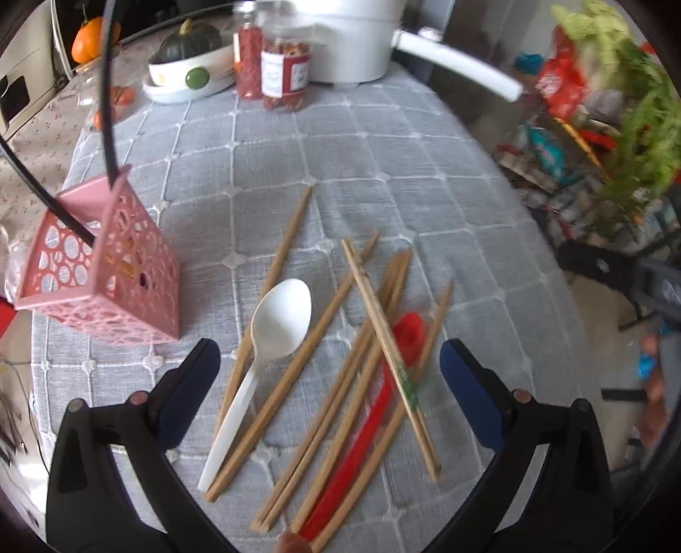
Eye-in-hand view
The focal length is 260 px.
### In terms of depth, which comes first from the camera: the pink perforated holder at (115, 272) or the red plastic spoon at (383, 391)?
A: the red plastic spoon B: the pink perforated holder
B: the pink perforated holder

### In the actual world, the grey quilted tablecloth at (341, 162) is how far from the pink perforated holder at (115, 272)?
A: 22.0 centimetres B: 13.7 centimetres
A: 22.0 centimetres

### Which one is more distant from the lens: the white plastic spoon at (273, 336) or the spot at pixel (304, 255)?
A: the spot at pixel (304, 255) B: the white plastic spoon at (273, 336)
A: the spot at pixel (304, 255)

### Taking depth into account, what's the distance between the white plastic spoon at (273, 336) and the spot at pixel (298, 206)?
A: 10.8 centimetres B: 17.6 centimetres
A: 10.8 centimetres

